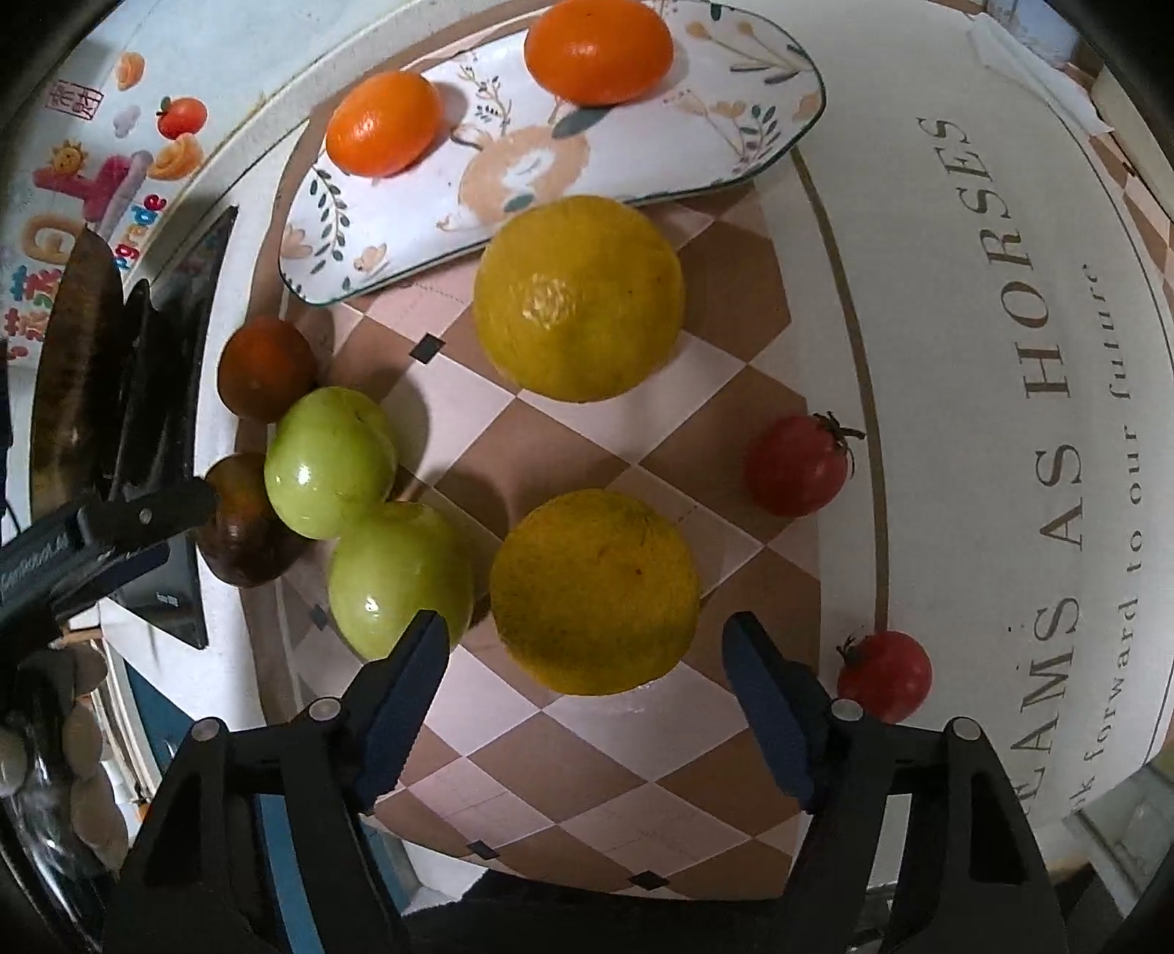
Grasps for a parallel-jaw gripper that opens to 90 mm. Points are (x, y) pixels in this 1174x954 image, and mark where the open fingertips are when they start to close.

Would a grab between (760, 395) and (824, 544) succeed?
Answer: Yes

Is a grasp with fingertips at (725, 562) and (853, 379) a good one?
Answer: No

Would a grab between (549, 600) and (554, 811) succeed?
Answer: No

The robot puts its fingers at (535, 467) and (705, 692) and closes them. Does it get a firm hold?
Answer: Yes

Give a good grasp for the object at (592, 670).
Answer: [[538, 478], [683, 693]]

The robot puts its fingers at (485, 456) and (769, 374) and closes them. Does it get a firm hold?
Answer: No

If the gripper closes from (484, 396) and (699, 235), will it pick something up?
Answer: Yes

